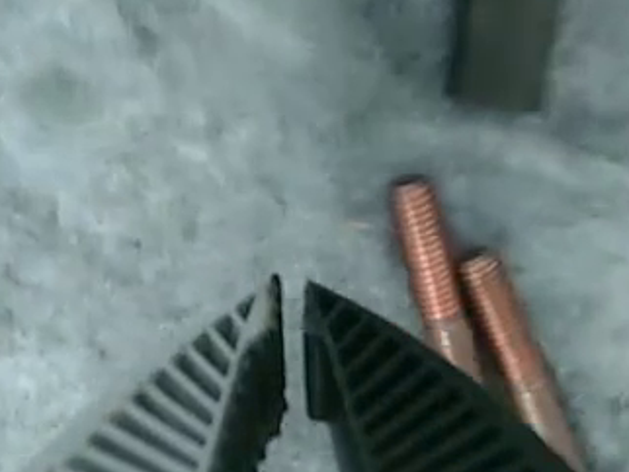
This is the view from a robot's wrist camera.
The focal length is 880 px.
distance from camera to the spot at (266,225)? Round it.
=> Roughly 18 cm from the viewpoint.
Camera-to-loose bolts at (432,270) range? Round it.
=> I'd say 17 cm.
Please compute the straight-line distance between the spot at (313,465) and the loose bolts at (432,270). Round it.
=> ~5 cm
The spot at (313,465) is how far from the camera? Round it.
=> I'd estimate 19 cm.
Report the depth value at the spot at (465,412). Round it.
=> The depth is 10 cm.
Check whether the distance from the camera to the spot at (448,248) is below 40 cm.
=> Yes
